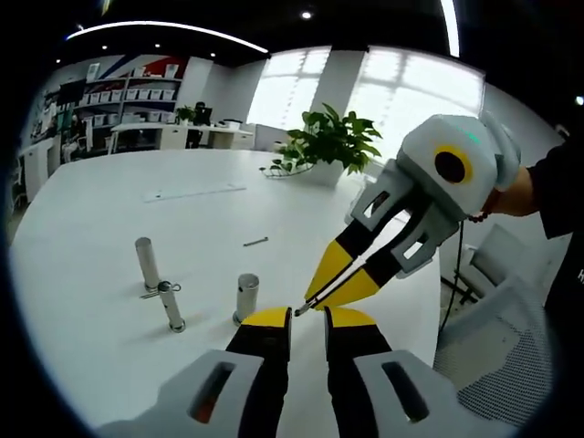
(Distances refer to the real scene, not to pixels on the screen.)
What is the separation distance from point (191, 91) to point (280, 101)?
8.939 ft

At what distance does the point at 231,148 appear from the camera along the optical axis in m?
3.04

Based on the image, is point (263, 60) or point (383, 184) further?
point (263, 60)

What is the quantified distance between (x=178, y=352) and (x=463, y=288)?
9.295ft

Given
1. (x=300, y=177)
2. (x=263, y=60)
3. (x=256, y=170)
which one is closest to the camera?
(x=256, y=170)

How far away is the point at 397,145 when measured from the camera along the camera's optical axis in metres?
2.16

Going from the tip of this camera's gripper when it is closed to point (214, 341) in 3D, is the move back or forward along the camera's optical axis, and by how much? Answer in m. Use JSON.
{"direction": "forward", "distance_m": 0.037}

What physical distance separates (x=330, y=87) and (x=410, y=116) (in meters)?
1.37

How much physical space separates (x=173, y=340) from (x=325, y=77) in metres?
3.56

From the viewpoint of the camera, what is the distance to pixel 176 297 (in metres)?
0.18

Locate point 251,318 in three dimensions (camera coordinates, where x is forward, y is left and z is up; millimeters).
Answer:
(90, 27, -51)

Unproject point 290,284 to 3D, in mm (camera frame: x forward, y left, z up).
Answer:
(264, 18, -87)

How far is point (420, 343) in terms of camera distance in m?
0.20

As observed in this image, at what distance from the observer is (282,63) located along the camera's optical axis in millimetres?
3242

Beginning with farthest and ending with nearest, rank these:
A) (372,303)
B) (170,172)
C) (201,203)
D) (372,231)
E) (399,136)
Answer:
(399,136) → (170,172) → (201,203) → (372,303) → (372,231)

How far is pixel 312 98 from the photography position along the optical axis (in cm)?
292.8

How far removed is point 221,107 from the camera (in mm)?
4697

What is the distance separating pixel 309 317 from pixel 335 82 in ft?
10.80

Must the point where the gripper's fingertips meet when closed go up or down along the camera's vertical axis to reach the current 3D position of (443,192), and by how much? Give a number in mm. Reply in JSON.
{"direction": "up", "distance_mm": 79}

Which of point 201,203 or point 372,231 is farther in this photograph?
point 201,203

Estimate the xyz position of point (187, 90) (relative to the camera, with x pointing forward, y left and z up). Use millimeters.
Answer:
(3526, 3057, 3470)

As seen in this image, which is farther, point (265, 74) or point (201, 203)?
point (265, 74)

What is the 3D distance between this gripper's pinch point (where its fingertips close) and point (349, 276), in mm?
38

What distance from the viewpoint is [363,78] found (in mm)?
2211

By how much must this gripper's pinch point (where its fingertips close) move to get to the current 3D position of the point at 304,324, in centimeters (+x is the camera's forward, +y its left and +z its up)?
(9.3, 0.3, -6.3)

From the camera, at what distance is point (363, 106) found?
2328mm

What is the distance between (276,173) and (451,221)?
739 millimetres
